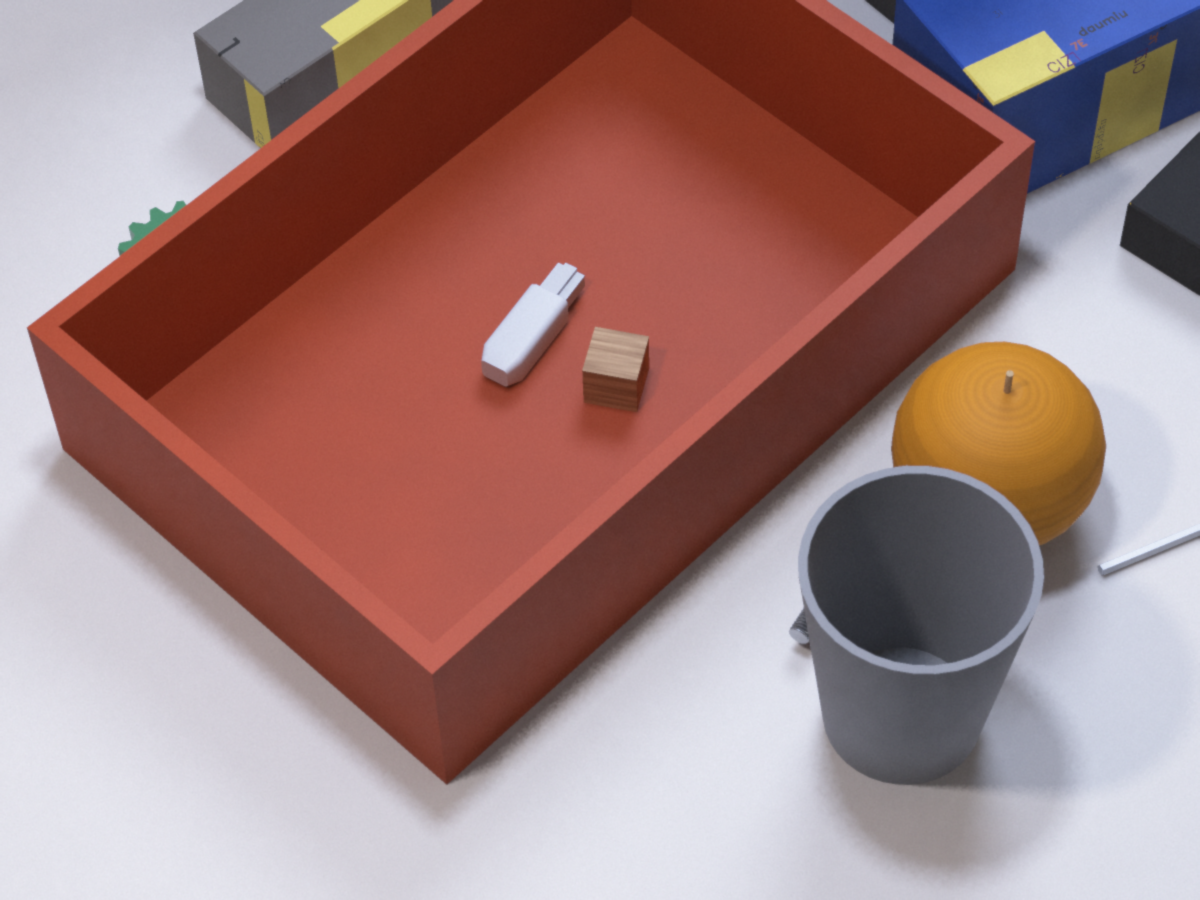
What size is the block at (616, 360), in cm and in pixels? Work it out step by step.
Physical size ≈ 2.7 cm
Edges: (609, 406), (622, 332)
Size in pixels = √((622 - 609)² + (406 - 332)²) = 75 px
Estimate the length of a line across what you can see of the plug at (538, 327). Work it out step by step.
Physical size ≈ 1.8 cm
Edges: (513, 308), (552, 339)
Size in pixels = √((552 - 513)² + (339 - 308)²) = 50 px
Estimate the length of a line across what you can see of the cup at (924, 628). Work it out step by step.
Physical size ≈ 7.3 cm
Edges: (798, 571), (1009, 667)
Size in pixels = √((1009 - 798)² + (667 - 571)²) = 232 px
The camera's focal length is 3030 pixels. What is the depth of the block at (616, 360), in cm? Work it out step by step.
Distance from the camera = focal length · physical size / size in pixels = 3030 · 2.7 / 75 = 109.1 cm
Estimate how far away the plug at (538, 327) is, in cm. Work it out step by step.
Distance from the camera = focal length · physical size / size in pixels = 3030 · 1.8 / 50 = 109.1 cm
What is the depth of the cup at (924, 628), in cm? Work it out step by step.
Distance from the camera = focal length · physical size / size in pixels = 3030 · 7.3 / 232 = 95.3 cm
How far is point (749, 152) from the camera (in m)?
1.170
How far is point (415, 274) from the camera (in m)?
1.140
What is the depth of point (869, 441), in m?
1.097
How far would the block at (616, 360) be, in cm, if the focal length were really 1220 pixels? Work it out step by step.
Distance from the camera = focal length · physical size / size in pixels = 1220 · 2.7 / 75 = 43.9 cm
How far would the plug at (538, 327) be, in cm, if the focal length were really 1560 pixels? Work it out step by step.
Distance from the camera = focal length · physical size / size in pixels = 1560 · 1.8 / 50 = 56.2 cm
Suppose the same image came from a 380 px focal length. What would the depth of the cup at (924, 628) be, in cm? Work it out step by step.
Distance from the camera = focal length · physical size / size in pixels = 380 · 7.3 / 232 = 12.0 cm
